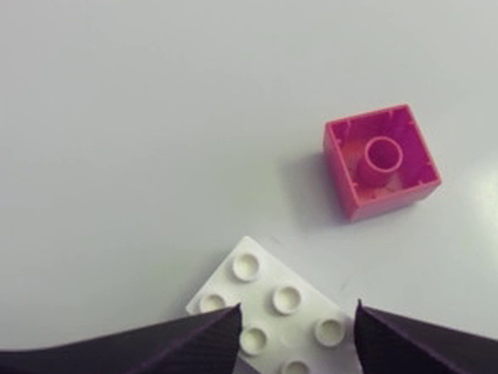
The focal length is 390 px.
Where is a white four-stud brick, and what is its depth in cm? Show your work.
Pixel: (282, 327)
Endpoints: (261, 373), (322, 293)
Size in pixels = sqrt((322 - 261)**2 + (373 - 293)**2) = 101 px
Physical size ~ 3.2 cm
Depth = focal length * physical size / size in pixels = 390 * 3.2 / 101 = 12.4 cm
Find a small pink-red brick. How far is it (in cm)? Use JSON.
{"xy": [379, 162], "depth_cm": 13.0}
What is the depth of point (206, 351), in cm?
8.2
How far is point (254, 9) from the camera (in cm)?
16.2
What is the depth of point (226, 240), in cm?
13.7
